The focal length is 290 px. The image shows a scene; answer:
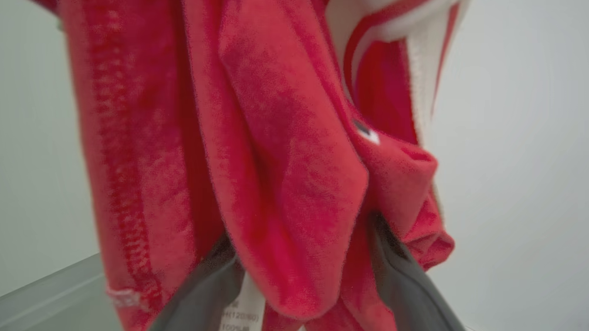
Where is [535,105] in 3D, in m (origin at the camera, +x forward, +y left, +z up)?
(0.384, -0.339, 0.086)

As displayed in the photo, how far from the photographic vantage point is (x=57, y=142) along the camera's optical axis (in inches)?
22.37

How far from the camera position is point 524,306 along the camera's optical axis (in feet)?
1.483

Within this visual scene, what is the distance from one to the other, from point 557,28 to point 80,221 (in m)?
0.911

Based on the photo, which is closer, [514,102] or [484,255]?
[514,102]

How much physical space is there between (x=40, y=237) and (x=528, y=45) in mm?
919

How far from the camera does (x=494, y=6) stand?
39.2 cm

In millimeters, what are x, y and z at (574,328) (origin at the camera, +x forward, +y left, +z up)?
(401, -473, -271)

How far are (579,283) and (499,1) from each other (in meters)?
0.442

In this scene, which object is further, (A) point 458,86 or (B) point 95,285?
(B) point 95,285

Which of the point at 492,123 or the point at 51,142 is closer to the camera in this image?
the point at 492,123

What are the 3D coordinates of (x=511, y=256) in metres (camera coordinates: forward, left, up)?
(0.451, -0.379, -0.156)

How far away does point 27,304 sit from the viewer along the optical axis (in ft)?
1.884

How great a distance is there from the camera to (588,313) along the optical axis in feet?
1.257

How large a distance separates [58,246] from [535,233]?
0.925 meters

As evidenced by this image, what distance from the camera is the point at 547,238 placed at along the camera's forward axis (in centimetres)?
40.7

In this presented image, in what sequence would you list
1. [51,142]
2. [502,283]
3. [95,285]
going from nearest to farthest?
[502,283] < [51,142] < [95,285]

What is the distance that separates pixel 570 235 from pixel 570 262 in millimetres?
48

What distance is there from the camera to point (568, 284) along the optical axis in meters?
0.398

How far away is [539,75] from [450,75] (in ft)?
0.390

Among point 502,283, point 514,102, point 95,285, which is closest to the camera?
point 514,102

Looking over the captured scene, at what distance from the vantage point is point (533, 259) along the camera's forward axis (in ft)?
1.402

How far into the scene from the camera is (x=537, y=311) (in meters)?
0.439
